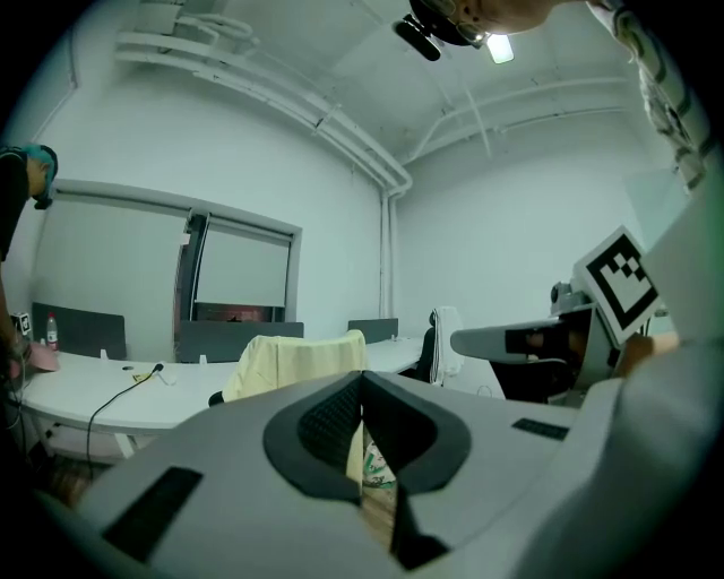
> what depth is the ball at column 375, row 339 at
Can't see any ball.
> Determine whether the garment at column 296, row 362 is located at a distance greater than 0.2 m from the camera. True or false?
True.
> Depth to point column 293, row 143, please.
Approximately 1.28 m.
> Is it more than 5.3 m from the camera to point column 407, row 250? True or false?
False.
